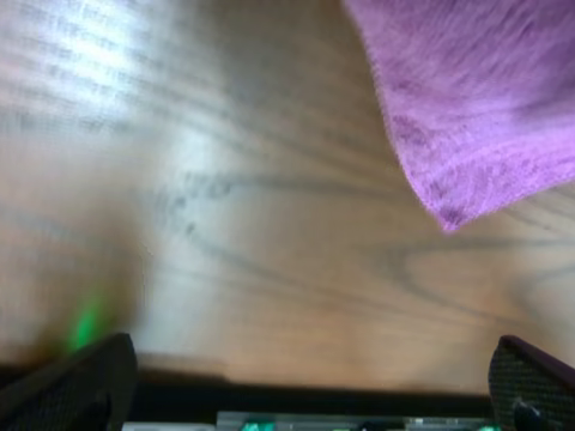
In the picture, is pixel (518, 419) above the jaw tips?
no
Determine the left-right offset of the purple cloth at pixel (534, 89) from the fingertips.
3.0 in to the right
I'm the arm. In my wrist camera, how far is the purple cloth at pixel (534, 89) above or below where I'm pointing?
2.1 in up
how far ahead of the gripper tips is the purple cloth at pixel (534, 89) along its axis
2.6 in
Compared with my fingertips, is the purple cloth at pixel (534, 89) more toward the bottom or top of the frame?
top
